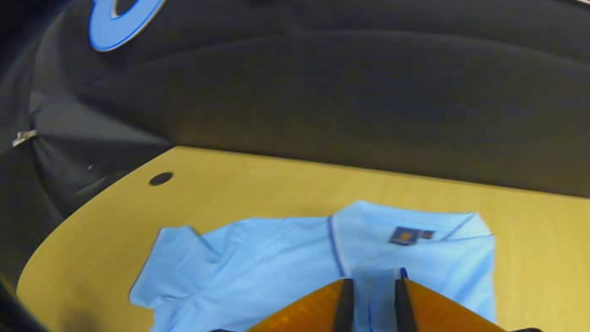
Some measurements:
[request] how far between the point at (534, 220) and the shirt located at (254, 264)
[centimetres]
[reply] Around 36.7 centimetres, point to point.
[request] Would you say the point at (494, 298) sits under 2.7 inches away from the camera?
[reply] nope
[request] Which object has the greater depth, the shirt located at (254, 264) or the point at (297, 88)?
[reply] Probably the point at (297, 88).
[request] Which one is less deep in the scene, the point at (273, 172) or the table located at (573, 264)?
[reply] The table located at (573, 264).
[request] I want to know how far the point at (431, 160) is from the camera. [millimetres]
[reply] Approximately 313 millimetres.
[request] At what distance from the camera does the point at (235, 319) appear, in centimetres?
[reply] I'd estimate 18.9 centimetres.
